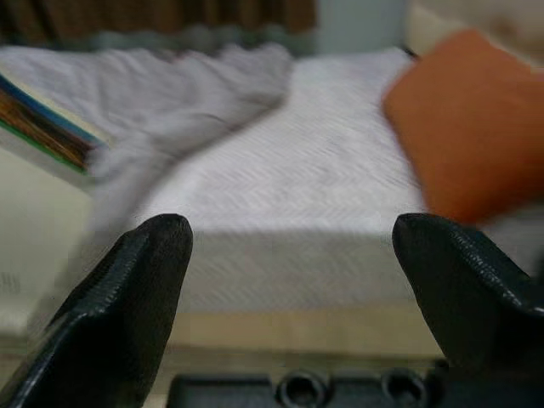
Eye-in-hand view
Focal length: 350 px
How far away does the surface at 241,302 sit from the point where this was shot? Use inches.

The depth of the surface at 241,302 is 24.8 in.

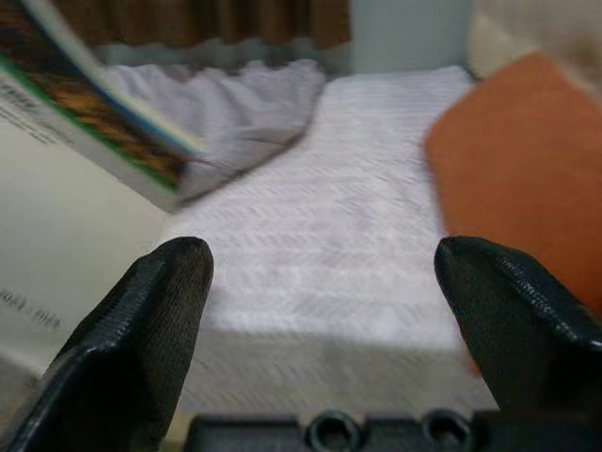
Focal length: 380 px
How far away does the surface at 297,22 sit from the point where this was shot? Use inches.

The depth of the surface at 297,22 is 41.8 in.

